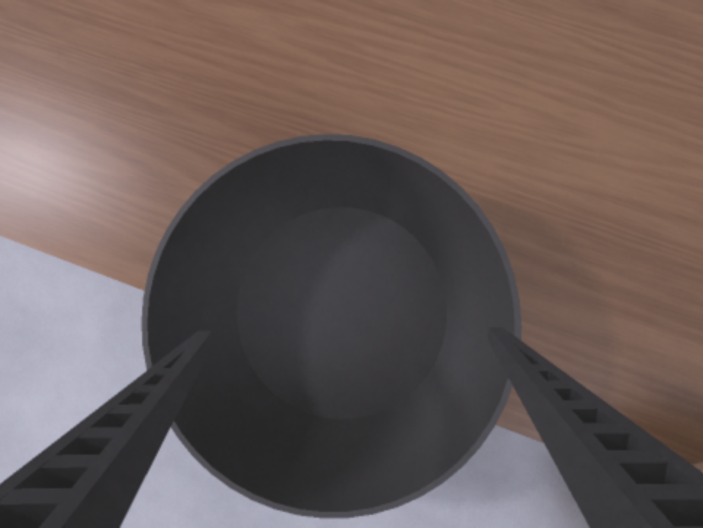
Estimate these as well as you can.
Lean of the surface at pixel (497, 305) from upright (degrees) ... 8
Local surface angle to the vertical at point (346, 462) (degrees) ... 19
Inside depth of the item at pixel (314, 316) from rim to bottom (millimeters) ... 56
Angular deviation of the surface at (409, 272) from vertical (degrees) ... 90
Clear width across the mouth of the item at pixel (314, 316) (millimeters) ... 135
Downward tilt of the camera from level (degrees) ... 85
